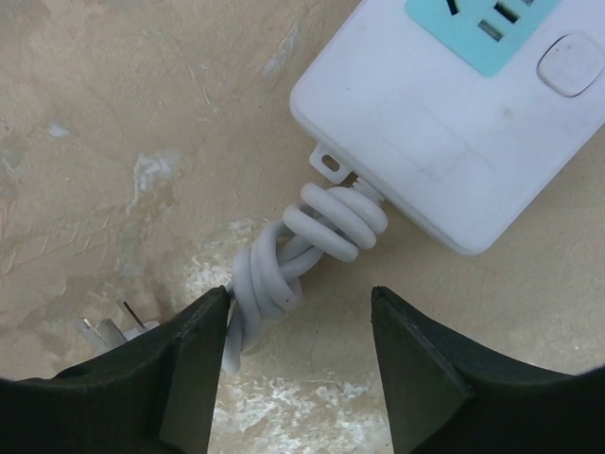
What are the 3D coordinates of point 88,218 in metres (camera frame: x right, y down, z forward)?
(-0.092, -0.004, 0.176)

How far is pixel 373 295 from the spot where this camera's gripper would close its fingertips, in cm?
2.7

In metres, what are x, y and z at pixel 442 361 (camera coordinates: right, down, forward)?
(0.028, 0.027, 0.082)

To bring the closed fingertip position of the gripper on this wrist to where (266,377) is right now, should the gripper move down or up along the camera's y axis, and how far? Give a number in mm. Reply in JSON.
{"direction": "down", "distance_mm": 33}

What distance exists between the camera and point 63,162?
17.7 centimetres

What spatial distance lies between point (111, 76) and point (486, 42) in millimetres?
144

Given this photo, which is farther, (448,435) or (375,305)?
(375,305)

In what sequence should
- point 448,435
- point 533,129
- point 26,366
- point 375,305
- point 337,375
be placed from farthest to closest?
point 26,366, point 337,375, point 375,305, point 533,129, point 448,435

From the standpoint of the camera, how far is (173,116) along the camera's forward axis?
168 millimetres

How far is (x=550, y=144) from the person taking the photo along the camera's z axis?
118 mm

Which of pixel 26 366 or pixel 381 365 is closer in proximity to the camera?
pixel 381 365

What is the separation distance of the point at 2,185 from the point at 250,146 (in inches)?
4.56

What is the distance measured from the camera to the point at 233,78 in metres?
0.16

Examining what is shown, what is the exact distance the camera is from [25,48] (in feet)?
0.58

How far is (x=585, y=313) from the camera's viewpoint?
0.15 m

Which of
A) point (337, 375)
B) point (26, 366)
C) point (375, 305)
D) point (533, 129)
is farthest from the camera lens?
point (26, 366)

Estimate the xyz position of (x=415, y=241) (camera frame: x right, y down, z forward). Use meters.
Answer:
(0.043, 0.006, 0.155)

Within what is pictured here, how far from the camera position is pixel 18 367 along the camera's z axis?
185 mm

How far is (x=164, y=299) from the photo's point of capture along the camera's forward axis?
17.2 centimetres

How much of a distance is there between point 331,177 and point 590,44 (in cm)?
8.6

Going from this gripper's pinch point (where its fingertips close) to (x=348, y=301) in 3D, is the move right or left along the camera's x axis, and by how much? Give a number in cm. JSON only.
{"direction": "right", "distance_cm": 1.9}

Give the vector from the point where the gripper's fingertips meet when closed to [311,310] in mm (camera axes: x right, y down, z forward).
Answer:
(4, 5, 14)

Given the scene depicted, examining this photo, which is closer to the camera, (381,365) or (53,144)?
(381,365)

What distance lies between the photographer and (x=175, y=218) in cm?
17.0

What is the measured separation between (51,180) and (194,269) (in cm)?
7.5

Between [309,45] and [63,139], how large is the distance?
0.11 meters

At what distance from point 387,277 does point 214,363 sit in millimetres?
72
